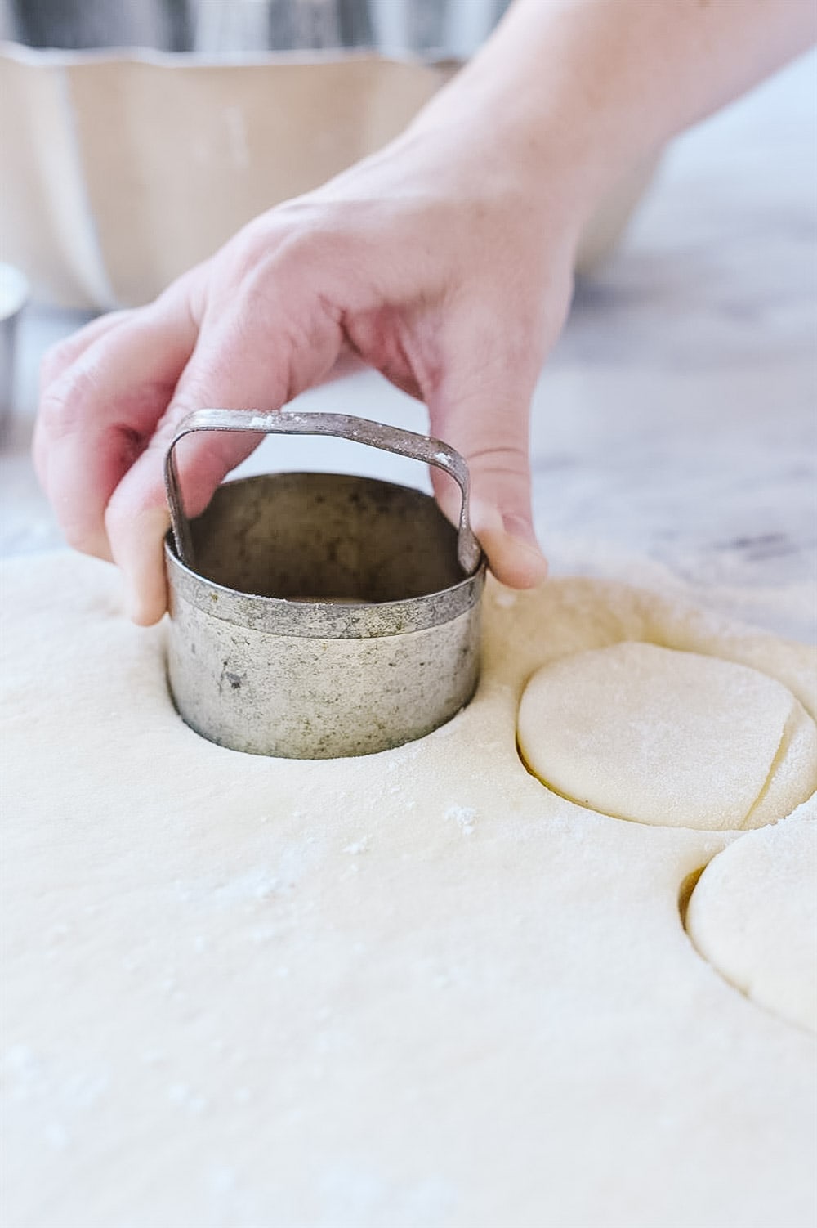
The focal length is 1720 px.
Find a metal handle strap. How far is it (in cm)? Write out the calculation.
Location: (332, 428)
Edges: (169, 445), (466, 473)
Size in the image = √((466 − 169)² + (473 − 445)²) = 298 px
True size ≈ 5.9 cm
Depth = focal length × true size / size in the image = 1720 × 5.9 / 298 = 34.1 cm
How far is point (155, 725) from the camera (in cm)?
37.9
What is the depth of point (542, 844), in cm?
34.7
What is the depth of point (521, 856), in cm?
34.4
